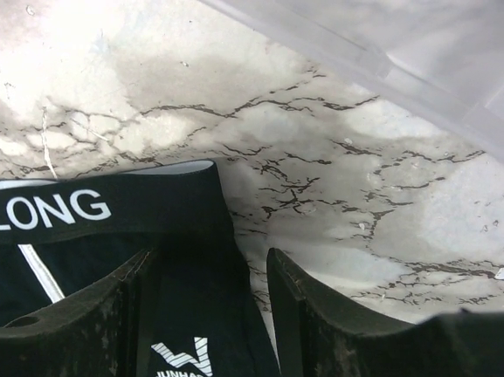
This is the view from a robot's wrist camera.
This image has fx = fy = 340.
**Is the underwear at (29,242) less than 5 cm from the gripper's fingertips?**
no

